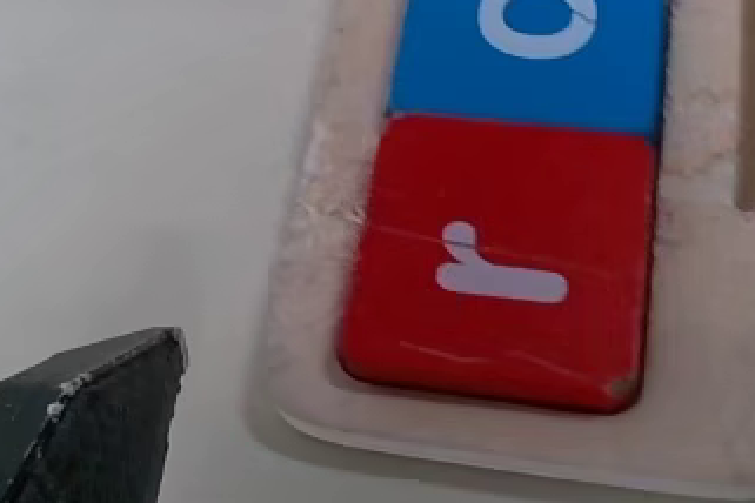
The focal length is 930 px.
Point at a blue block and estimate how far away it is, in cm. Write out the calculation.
Pixel: (537, 22)
Edge pixels: (407, 9), (666, 35)
Size in pixels = √((666 − 407)² + (35 − 9)²) = 260 px
Physical size ≈ 3.1 cm
Distance = focal length × physical size ÷ size in pixels = 930 × 3.1 ÷ 260 = 11.1 cm
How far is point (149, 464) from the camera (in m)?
0.09
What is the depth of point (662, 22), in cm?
11.0
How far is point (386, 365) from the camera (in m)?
0.10
